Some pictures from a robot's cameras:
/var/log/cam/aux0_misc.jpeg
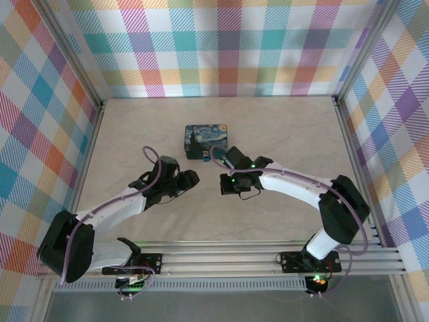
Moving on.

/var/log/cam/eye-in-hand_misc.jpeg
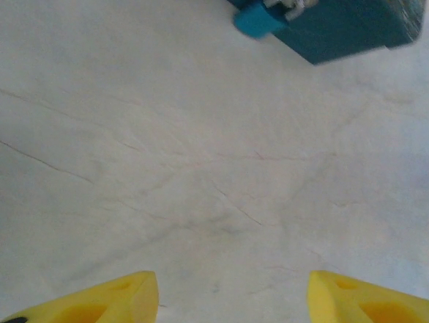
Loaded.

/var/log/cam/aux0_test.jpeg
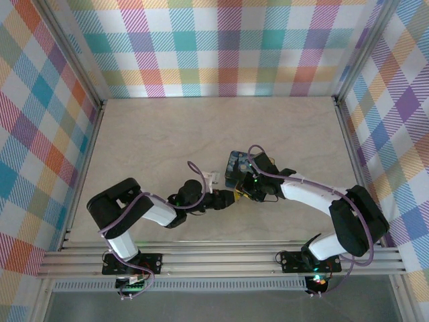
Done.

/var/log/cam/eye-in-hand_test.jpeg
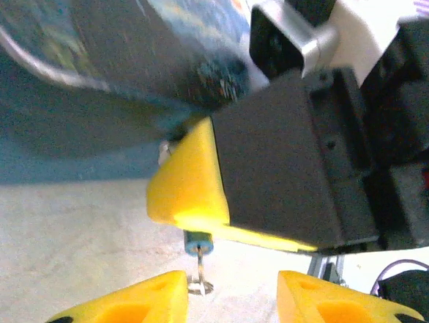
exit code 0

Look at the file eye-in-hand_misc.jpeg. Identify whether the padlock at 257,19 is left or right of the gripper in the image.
Right for the padlock at 257,19.
